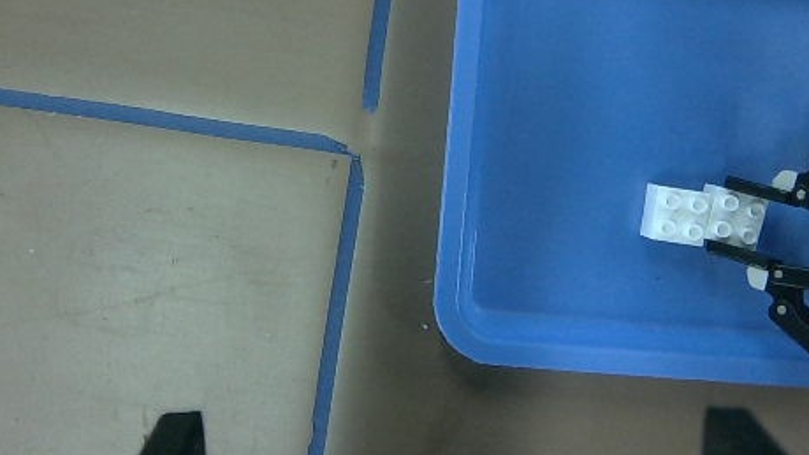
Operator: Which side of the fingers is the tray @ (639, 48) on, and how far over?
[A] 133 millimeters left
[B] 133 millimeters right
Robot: B
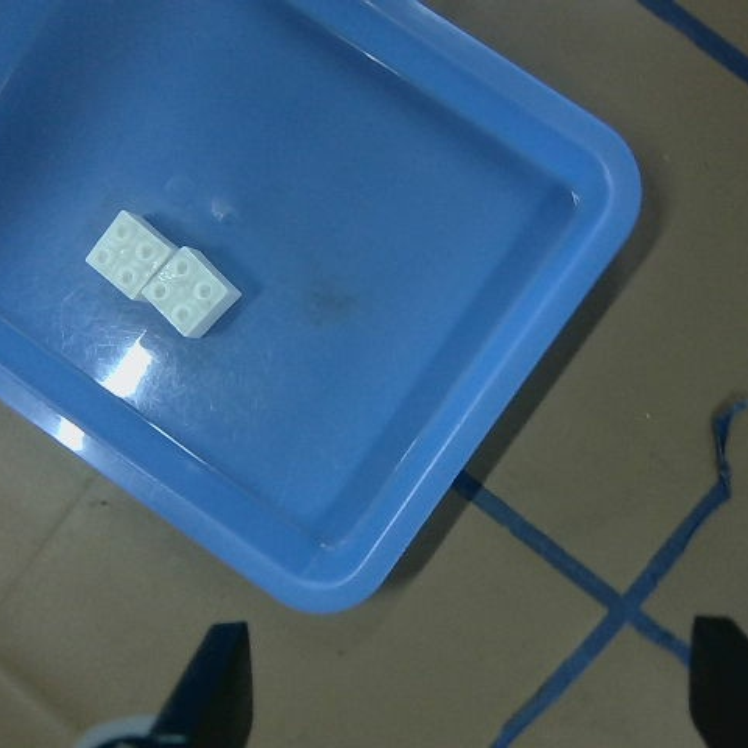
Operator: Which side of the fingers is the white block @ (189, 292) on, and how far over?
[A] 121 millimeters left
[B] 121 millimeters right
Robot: A
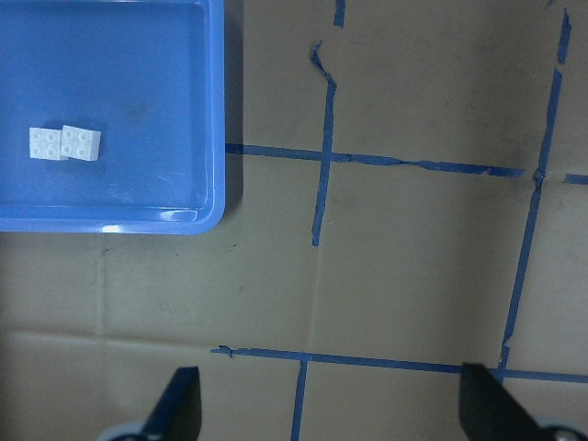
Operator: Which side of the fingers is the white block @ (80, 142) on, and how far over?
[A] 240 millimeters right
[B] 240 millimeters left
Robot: B
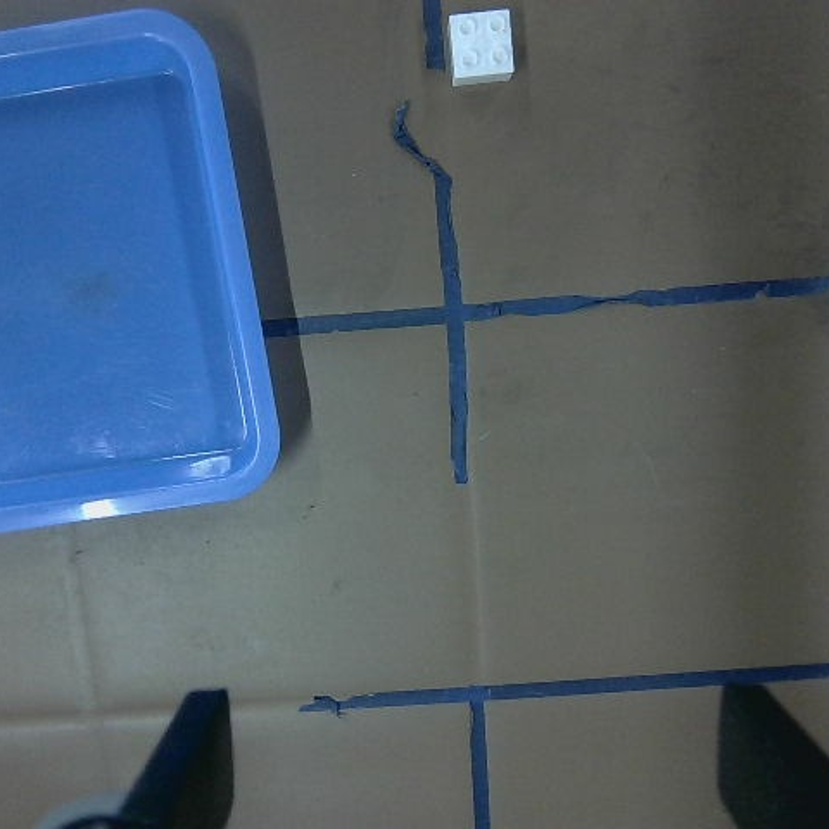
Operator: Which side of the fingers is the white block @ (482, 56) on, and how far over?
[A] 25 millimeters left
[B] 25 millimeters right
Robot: B
